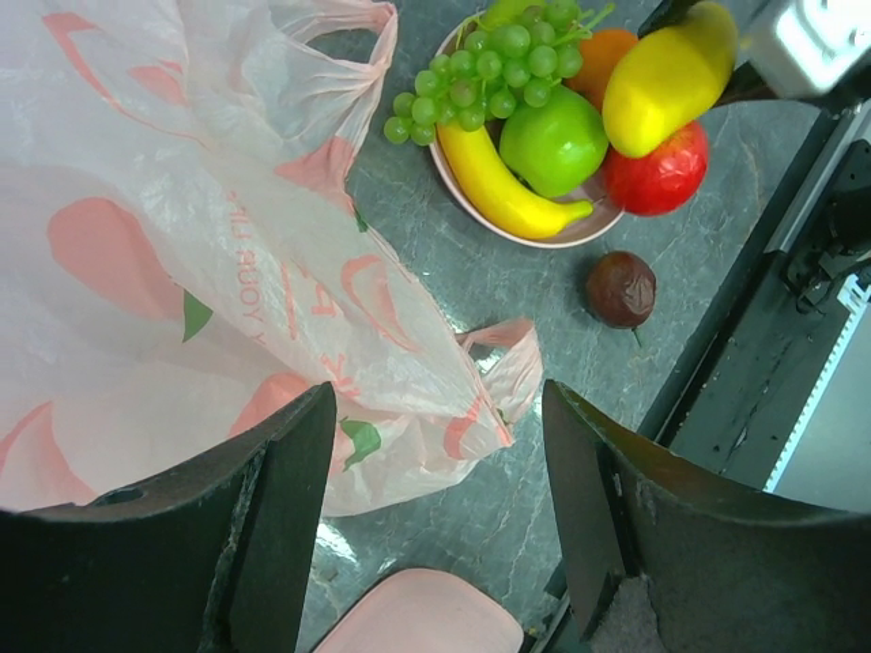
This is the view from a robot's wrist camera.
(1) Pushing the red apple in a straight line until it touches the banana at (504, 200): which way does the red apple travel in the camera's view, left or right?
Solution: left
(2) Does a push to the right in the image carry the banana toward or away from the red apple?
Solution: toward
(3) If you slide a card upward over the picture from the bottom, which of the plum or the red apple disappears sooner?
Solution: the plum
